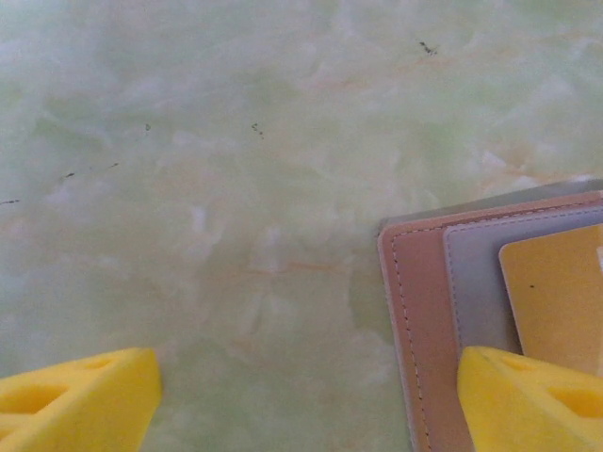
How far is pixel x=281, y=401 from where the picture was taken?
3.7 inches
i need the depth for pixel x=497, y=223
3.9 inches
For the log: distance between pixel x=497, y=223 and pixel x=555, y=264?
0.7 inches
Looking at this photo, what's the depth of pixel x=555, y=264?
3.7 inches
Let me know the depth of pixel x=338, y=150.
3.9 inches
